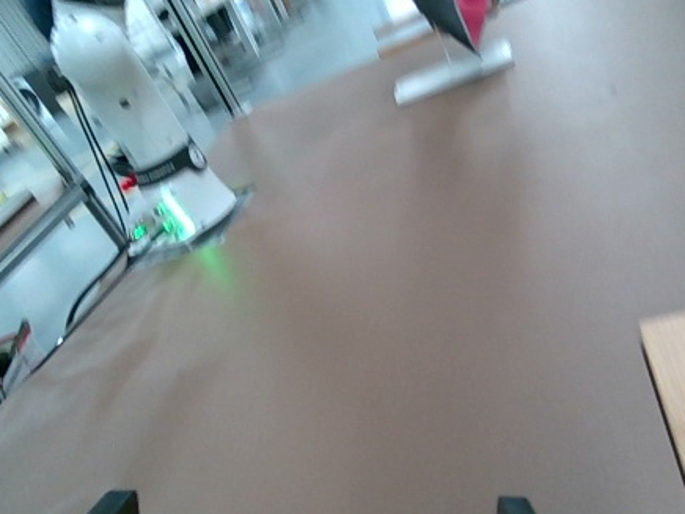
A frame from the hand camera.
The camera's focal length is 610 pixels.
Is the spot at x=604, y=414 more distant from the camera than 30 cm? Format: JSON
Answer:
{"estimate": true}
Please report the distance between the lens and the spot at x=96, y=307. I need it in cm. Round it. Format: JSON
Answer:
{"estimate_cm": 103}
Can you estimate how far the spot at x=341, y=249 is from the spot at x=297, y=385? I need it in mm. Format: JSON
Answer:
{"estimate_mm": 254}
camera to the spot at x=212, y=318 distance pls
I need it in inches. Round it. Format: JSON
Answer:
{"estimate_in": 33}
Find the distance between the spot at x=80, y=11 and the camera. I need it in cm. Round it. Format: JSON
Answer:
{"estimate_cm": 89}
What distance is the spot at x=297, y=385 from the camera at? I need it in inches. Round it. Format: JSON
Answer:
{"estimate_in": 25}
